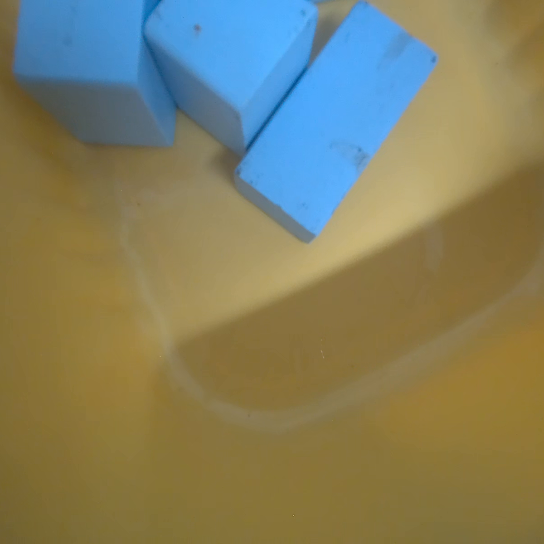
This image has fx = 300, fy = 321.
Question: how much further does the gripper need to advance to be level with the blue brick near column 230, row 50
Round it.
Answer: Approx. 2 cm.

Question: How far is the light-blue block near column 315, row 146 in front of your fingers, counting only the direction they point? Round it.
Answer: About 3 cm, forward only.

Question: For alignment with the light-blue block near column 315, row 146, how should the TCP move sideways and vertically in the tool frame? Round it.
Answer: 2 cm right and 8 cm up to line up with the light-blue block near column 315, row 146.

Question: Which way and how far, horizontally and vertically, to line the fingers up with the blue brick near column 230, row 50? Round it.
Answer: Correction is 1 cm left and 10 cm up.

